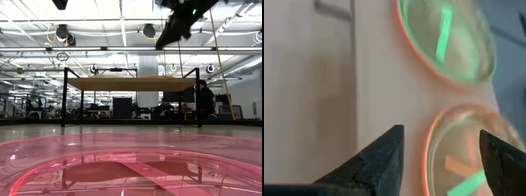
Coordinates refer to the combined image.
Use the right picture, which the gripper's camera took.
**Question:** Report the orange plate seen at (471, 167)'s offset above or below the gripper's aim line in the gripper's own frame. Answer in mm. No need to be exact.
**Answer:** 97 millimetres down

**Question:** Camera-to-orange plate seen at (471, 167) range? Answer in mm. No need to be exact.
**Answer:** roughly 236 millimetres

